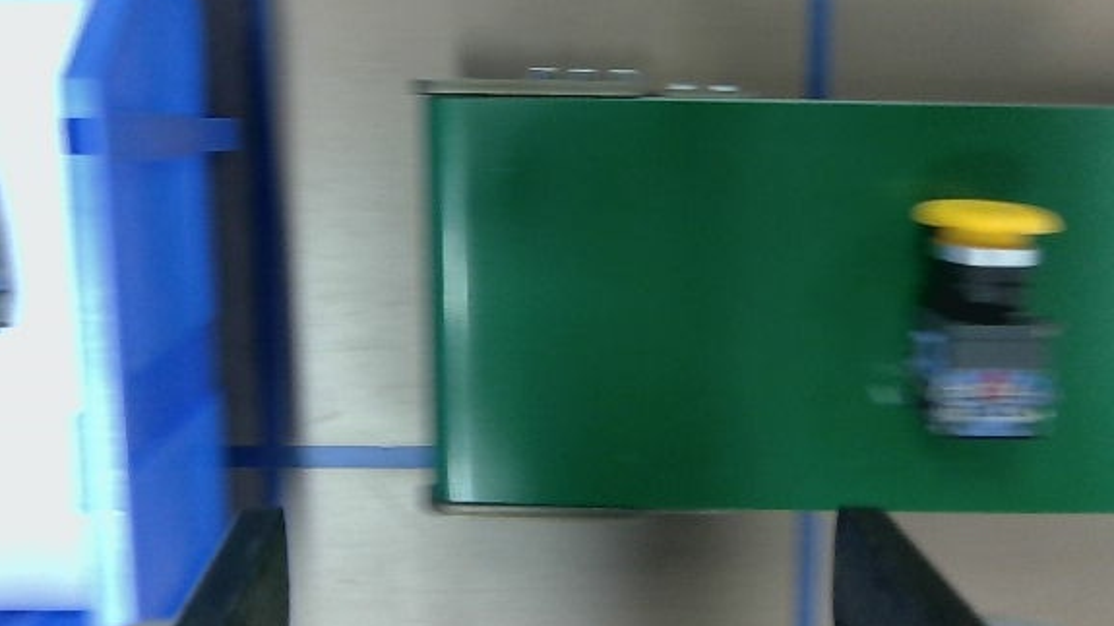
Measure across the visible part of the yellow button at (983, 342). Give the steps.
Actual size ≈ 8.4 cm
Edge pixels: (981, 439), (987, 201)
Apparent size = √((987 - 981)² + (439 - 201)²) = 238 px
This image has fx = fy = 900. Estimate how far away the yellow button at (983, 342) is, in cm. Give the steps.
Depth = focal length · actual size / apparent size = 900 · 8.4 / 238 = 31.8 cm
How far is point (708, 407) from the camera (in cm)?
32.5
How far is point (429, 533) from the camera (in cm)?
40.0
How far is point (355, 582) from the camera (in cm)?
40.1
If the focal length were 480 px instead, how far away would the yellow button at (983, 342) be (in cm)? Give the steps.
Depth = focal length · actual size / apparent size = 480 · 8.4 / 238 = 16.9 cm
